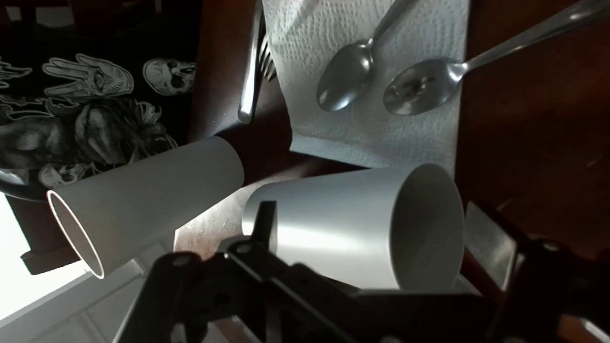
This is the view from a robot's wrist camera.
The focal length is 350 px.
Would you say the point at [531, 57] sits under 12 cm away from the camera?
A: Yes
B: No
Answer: B
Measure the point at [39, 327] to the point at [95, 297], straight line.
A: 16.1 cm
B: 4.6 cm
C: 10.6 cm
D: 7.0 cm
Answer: A
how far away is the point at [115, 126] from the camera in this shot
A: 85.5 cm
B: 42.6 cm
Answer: B
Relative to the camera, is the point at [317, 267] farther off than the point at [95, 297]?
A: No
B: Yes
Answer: A
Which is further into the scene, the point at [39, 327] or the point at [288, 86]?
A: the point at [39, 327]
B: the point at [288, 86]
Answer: A
